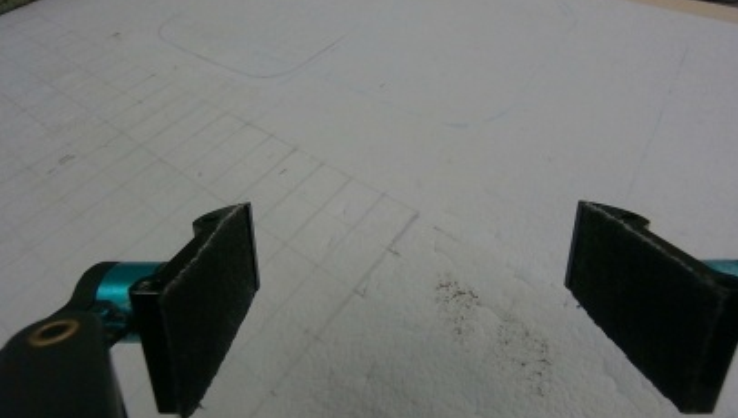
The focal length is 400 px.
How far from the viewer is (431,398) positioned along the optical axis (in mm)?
133

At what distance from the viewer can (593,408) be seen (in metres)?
0.128

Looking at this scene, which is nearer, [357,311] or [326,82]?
[357,311]

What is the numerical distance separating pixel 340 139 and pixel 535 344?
0.138m

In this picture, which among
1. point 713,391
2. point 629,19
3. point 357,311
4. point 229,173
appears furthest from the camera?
point 629,19

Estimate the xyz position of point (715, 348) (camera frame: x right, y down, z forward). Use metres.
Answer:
(0.057, 0.023, 0.064)

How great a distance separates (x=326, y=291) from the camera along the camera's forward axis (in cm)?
16.0

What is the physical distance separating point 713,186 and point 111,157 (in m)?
0.307

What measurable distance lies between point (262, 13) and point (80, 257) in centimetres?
23.2

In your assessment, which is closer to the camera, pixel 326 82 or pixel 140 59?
pixel 326 82

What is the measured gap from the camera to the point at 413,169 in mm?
199

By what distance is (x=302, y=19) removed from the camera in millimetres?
308

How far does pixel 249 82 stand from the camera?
0.845 ft

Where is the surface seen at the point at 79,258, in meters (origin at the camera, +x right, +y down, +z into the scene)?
(-0.131, 0.023, 0.178)

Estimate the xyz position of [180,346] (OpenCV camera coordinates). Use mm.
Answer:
(-32, 23, 67)

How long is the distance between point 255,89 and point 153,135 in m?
0.066

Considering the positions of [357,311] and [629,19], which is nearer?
[357,311]

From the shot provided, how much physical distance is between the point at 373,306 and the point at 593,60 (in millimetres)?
216

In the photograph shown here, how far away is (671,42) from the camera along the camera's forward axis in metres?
0.257

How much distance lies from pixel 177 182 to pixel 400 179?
0.115 metres

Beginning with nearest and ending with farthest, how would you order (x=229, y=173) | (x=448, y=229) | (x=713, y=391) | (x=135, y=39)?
(x=713, y=391) → (x=448, y=229) → (x=229, y=173) → (x=135, y=39)

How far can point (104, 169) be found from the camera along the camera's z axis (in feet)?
0.702

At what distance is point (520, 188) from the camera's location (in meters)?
0.188
